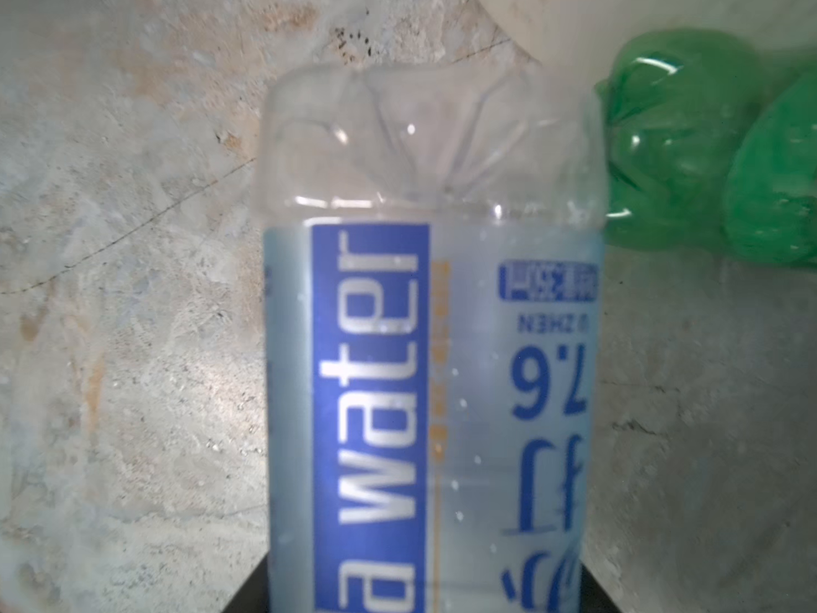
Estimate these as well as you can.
- What does the arm have to do, in the gripper's frame, to bring its fingertips to the blue label at (369, 260), in m? Reply in plain English.
- The displacement from the fingertips to the blue label at (369, 260) in the end-effector frame is 0.005 m left, 0.071 m up and 0.011 m back.
- Based on the hand-eye camera, up or down to aim at the bottle at (771, 154)? Reply in plain English.
- The gripper, to aim squarely at the bottle at (771, 154), must move in the image up.
- Compute the lateral displacement of the bottle at (771, 154) from the center of the fingertips. Give it in m. Reply in plain English.
- The left/right gap between the gripper fingers and the bottle at (771, 154) measures 0.096 m right.
- How far must you still advance to be level with the bottle at (771, 154), in m? Reply in plain English.
- The approach depth from the fingertips to the bottle at (771, 154) is about 0.044 m.
